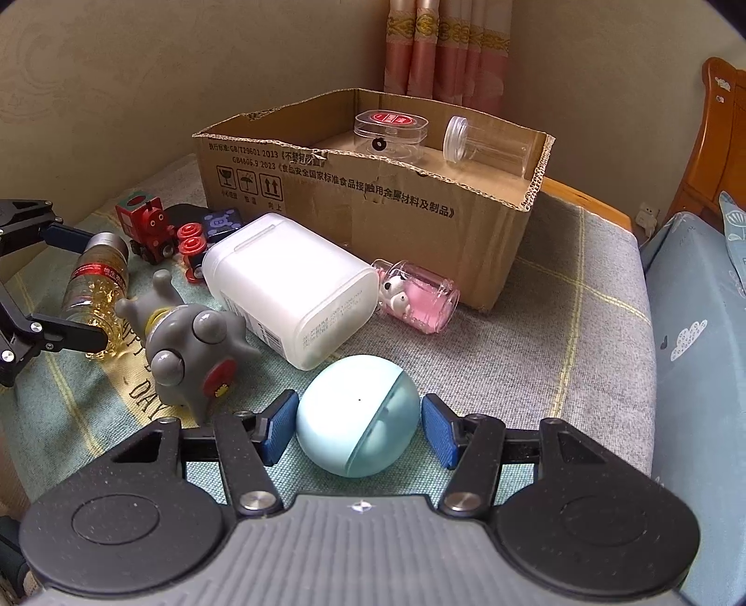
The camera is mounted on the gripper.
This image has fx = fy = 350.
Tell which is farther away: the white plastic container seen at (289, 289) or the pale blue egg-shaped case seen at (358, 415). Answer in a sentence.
Of the white plastic container seen at (289, 289) and the pale blue egg-shaped case seen at (358, 415), the one with the larger depth is the white plastic container.

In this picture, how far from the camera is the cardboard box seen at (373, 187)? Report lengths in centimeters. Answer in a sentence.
Measured from the camera, the cardboard box seen at (373, 187) is 18 centimeters away.

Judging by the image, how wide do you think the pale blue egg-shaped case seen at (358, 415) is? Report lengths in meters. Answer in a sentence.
The width of the pale blue egg-shaped case seen at (358, 415) is 0.04 meters.

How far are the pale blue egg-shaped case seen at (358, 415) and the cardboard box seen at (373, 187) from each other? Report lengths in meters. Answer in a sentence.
The segment joining the pale blue egg-shaped case seen at (358, 415) and the cardboard box seen at (373, 187) has a length of 0.13 meters.

